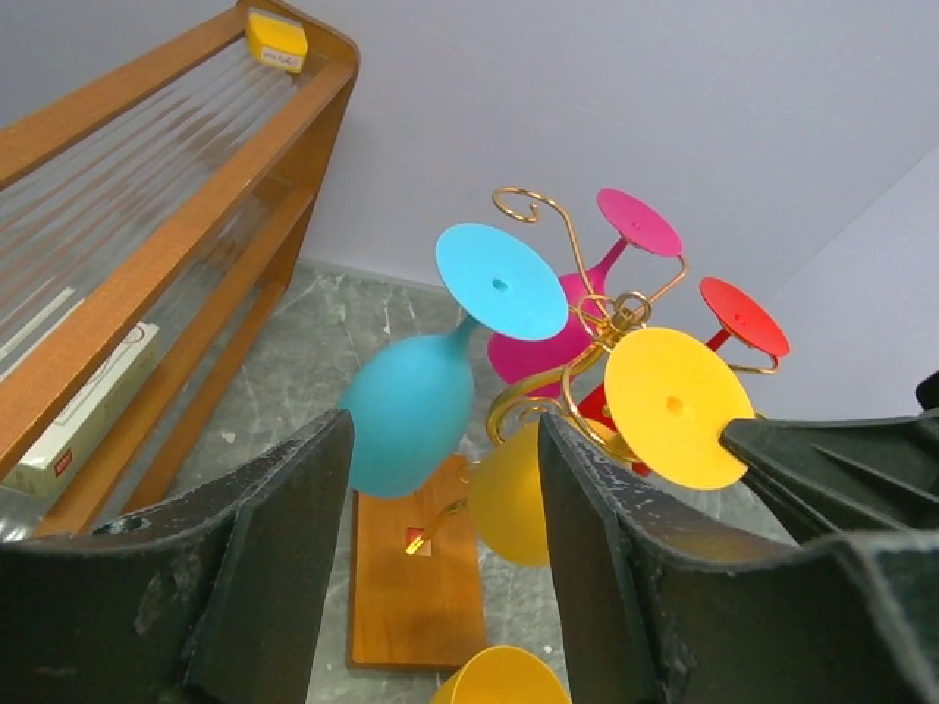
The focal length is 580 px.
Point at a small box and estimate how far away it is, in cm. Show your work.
Location: (63, 448)
Edge pixels: (26, 491), (158, 338)
Apparent size = √((158 − 26)² + (491 − 338)²) = 202 px
Physical size ≈ 11.1 cm
Depth = focal length × physical size / apparent size = 580 × 11.1 / 202 = 31.9 cm
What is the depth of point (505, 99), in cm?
64.2
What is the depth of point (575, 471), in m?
0.114
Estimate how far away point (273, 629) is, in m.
0.093
